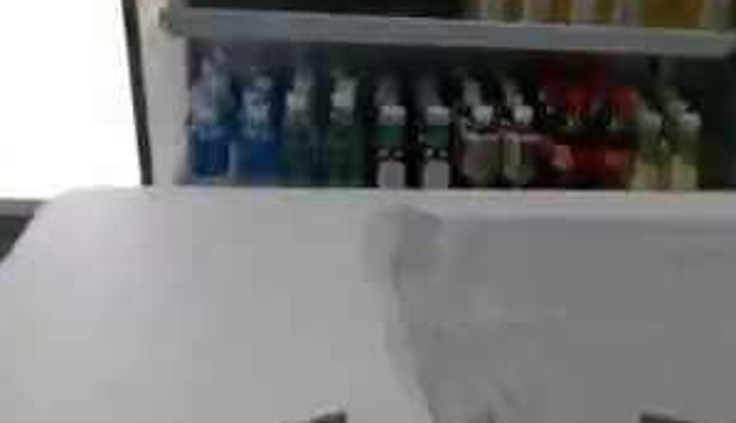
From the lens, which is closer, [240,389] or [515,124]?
[240,389]

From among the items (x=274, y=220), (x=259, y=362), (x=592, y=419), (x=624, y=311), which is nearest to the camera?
(x=592, y=419)

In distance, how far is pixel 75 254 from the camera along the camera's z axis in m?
0.460

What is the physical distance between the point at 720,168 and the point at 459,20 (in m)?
0.524

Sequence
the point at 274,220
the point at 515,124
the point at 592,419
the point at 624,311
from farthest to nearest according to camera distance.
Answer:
1. the point at 515,124
2. the point at 274,220
3. the point at 624,311
4. the point at 592,419

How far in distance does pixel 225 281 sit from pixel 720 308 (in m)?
0.265

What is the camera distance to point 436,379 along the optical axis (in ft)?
1.197

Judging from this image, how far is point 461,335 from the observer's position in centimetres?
39.6

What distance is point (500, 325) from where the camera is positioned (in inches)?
15.87

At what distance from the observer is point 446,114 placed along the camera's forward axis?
1.312 metres

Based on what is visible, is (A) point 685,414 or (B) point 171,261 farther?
(B) point 171,261

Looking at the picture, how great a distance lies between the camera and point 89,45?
6.036 feet

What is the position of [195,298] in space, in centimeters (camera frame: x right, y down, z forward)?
(-8.6, 4.5, 42.4)

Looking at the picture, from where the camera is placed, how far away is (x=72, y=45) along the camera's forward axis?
184.0 centimetres

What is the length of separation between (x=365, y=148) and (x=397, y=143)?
57mm

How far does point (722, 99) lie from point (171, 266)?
1.159m

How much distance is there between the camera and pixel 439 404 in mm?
351

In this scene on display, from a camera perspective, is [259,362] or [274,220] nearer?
[259,362]

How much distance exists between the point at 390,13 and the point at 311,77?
0.215 meters

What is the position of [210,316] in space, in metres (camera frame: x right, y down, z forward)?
(-0.076, 0.052, 0.410)

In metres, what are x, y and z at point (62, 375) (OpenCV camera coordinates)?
(-0.132, 0.072, 0.368)

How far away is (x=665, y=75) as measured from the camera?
4.843ft

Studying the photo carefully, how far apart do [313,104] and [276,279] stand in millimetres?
879
